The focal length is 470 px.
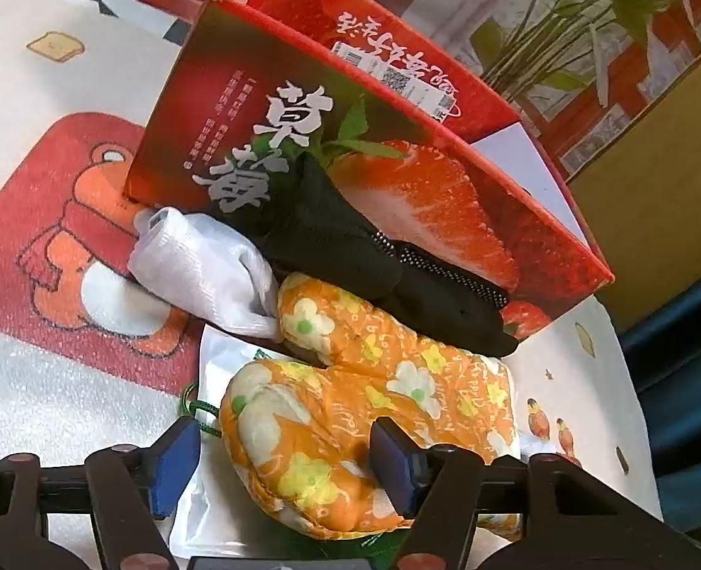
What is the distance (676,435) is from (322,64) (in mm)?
631

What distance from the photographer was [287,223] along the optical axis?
0.206m

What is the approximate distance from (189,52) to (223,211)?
8.9 centimetres

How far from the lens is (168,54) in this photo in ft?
1.131

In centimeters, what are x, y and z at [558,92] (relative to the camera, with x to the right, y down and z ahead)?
(30.7, -27.7, 59.5)

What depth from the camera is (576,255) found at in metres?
0.269

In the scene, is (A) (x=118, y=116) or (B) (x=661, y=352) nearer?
(A) (x=118, y=116)

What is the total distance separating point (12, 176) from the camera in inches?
7.61

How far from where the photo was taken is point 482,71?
582mm

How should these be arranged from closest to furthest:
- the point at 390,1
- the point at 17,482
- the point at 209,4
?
1. the point at 17,482
2. the point at 209,4
3. the point at 390,1

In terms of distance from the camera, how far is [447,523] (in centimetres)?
7.2

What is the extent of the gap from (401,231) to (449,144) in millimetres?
58

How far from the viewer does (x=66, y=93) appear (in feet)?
0.817

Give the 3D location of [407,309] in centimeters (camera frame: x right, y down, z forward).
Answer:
(2.9, 1.2, 24.0)

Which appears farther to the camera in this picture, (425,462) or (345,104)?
(345,104)

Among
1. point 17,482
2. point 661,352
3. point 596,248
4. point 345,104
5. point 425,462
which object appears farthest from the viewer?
point 661,352

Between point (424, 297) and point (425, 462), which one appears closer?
point (425, 462)

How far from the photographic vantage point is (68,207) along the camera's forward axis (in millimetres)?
206

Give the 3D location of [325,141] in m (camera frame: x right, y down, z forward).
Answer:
(-0.010, -0.066, 0.212)

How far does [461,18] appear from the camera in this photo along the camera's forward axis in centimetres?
52.7

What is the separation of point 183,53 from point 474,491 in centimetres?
19.1

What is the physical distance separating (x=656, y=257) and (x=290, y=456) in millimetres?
783

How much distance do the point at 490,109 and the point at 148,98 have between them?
304 mm
